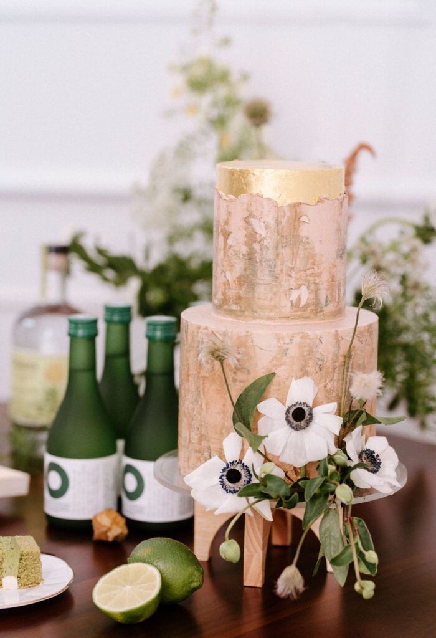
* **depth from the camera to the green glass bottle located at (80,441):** 101.4 cm.
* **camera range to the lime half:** 85.8 cm.
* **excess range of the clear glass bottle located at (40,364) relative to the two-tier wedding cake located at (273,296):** 31.1 cm.
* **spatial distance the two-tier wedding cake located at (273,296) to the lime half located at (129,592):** 24.9 cm.
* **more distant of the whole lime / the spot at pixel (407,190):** The spot at pixel (407,190).
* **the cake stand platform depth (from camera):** 92.0 cm.
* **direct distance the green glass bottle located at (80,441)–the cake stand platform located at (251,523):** 18.0 cm.
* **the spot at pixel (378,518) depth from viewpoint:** 108.3 cm.
